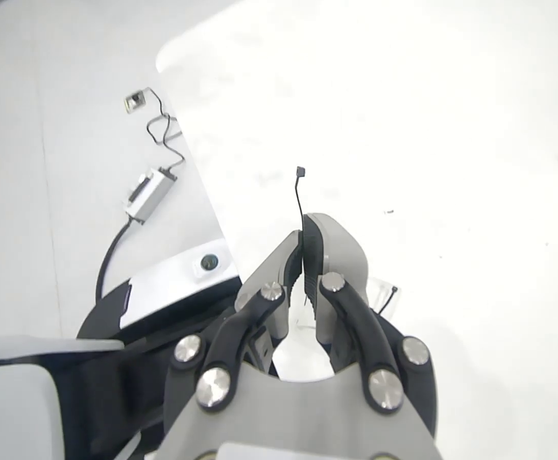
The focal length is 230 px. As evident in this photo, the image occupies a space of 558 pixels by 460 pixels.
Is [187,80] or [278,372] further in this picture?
[187,80]

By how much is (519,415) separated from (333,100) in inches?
16.78

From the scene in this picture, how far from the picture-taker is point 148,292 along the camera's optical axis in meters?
0.69

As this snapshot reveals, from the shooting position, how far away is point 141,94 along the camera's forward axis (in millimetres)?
1426

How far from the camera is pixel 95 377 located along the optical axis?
0.52 meters

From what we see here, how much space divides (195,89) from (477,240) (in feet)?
1.55

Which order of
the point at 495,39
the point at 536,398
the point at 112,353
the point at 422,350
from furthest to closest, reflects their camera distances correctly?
the point at 112,353, the point at 495,39, the point at 536,398, the point at 422,350

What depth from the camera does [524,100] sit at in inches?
10.16

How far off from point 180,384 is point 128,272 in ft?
4.24

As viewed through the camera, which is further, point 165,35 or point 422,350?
point 165,35

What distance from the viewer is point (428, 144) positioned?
27.9cm

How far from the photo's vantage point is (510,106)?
0.26m

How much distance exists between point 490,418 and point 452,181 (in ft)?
0.83

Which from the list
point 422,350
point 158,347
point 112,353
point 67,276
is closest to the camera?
point 422,350

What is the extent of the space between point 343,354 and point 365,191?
0.25 m

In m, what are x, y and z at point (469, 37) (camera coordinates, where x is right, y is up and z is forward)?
(0.277, 0.278, 0.296)

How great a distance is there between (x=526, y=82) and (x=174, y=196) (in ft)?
4.13

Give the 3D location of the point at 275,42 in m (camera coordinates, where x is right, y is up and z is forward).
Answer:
(-0.002, 0.317, 0.381)

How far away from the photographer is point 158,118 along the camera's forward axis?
1.34m

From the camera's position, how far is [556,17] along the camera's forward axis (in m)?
0.27

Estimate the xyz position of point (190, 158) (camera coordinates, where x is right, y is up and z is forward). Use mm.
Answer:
(-448, 376, 1231)

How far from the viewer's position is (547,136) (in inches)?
9.54

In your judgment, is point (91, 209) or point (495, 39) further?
point (91, 209)
